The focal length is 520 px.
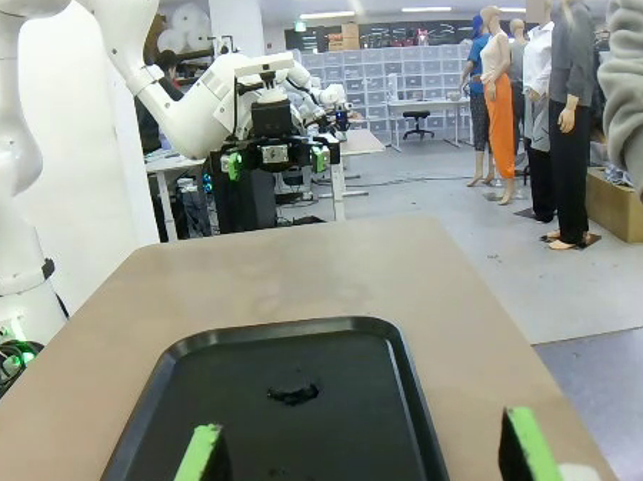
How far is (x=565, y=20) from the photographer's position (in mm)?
2652

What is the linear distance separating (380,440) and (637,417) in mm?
1675

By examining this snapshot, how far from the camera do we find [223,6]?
17.518 feet

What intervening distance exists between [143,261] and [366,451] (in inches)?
24.88

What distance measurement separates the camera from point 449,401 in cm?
43.0

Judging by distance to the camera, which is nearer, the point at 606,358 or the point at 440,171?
the point at 606,358

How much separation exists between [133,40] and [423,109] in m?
5.401

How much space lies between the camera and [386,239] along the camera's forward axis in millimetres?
865

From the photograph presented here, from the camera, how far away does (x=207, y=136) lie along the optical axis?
0.710 metres

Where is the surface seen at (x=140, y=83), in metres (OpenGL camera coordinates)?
(-0.270, 0.238, -0.711)

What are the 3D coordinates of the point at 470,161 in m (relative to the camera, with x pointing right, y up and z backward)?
(1.713, 0.914, -5.668)

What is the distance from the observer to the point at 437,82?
5.779m

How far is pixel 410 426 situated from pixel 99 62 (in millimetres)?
1705

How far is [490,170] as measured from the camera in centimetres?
477.5

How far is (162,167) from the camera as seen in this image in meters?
2.747

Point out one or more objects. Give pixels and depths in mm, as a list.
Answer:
- black tray [195, 393]: 484 mm

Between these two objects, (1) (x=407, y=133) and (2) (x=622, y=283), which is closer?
(2) (x=622, y=283)

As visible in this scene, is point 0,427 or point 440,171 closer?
point 0,427
